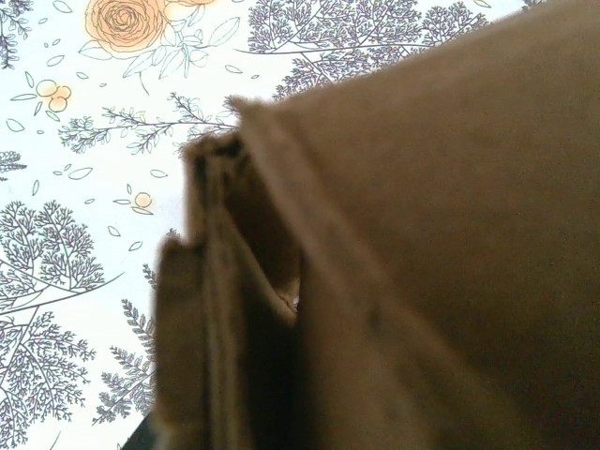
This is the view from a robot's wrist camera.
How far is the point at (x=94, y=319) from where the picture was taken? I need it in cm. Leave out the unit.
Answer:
16.3
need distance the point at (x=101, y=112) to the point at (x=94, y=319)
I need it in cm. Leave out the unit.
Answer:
9.7
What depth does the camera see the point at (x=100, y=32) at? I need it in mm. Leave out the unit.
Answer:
178
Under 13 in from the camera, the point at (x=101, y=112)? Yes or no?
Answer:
Yes.
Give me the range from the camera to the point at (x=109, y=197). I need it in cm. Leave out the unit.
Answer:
17.0
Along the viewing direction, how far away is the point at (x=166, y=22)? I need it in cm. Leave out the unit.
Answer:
18.1
